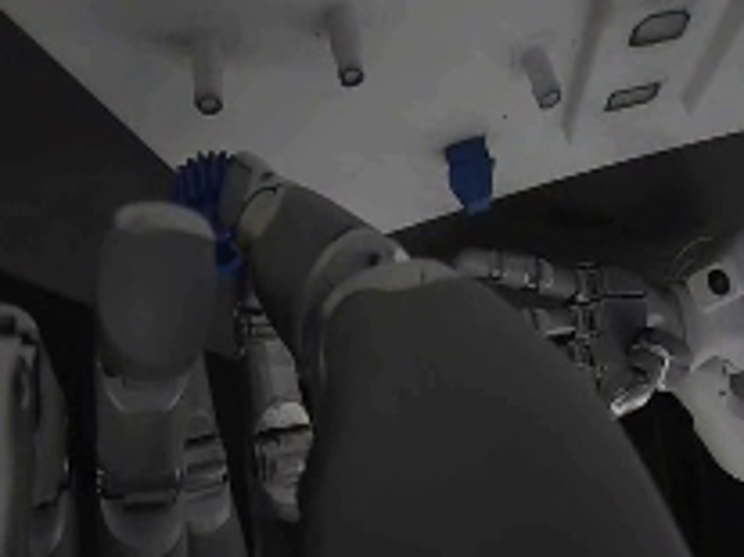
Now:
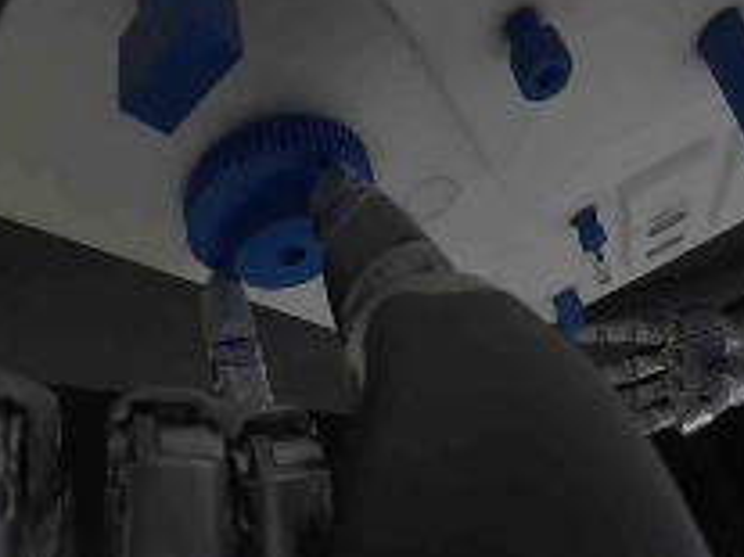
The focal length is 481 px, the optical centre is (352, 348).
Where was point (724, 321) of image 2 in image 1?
[646, 289]
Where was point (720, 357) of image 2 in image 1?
[645, 329]
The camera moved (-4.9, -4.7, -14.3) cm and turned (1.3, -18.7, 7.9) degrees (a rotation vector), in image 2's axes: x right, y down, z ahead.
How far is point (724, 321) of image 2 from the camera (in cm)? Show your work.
Match in image 1: (646, 289)
Lens distortion: too large to triangulate
Depth by eye ≈ 37.6 cm
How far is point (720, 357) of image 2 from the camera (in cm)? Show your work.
Match in image 1: (645, 329)
Lens distortion: too large to triangulate
Depth by eye ≈ 36.0 cm
